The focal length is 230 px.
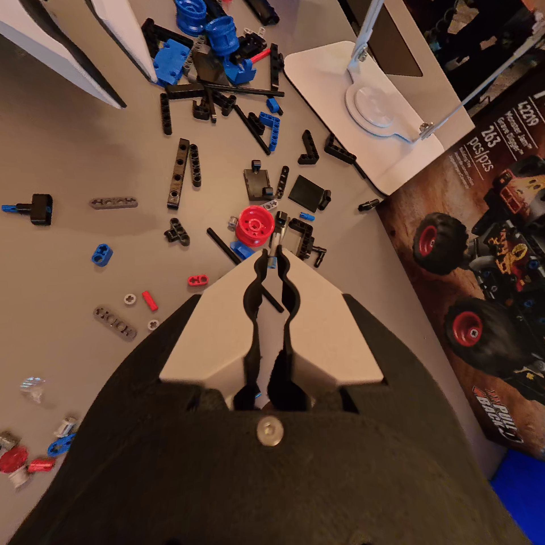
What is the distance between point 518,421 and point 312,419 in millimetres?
261

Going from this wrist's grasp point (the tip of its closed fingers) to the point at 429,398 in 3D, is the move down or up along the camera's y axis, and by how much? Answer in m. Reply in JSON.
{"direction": "down", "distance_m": 0.048}

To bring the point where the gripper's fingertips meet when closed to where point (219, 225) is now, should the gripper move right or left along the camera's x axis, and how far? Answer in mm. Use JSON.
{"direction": "left", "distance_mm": 48}

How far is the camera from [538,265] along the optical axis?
0.15 m

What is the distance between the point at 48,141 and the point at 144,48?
0.12 metres

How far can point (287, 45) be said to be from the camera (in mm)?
298

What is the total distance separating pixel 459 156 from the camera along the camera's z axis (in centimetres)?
17.7

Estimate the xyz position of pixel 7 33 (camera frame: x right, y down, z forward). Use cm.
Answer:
(-11.9, -10.8, 10.3)

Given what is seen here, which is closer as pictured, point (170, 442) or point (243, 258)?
point (170, 442)

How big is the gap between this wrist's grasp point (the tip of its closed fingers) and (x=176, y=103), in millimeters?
190

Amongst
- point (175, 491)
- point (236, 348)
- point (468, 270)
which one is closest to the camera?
point (175, 491)

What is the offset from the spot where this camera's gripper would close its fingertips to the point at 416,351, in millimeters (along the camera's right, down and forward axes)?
(144, 94, 77)

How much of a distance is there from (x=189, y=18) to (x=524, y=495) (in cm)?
54.2

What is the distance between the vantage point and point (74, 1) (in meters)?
0.22

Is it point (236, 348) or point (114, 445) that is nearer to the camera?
point (114, 445)

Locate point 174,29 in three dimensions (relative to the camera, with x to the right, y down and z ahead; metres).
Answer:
(-0.106, -0.262, 0.247)

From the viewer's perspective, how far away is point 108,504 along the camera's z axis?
0.04 m

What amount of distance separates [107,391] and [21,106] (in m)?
0.25

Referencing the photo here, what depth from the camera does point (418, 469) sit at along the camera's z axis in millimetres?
44

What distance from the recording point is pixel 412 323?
237mm

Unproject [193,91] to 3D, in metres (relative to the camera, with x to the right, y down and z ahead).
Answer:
(-0.078, -0.178, 0.225)

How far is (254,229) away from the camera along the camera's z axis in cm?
19.7

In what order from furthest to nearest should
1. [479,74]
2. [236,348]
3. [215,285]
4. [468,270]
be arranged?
1. [479,74]
2. [468,270]
3. [215,285]
4. [236,348]

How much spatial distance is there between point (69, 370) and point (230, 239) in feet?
0.47

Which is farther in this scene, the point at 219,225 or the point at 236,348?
the point at 219,225

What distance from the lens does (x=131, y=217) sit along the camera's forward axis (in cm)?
18.2

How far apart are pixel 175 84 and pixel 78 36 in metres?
0.09
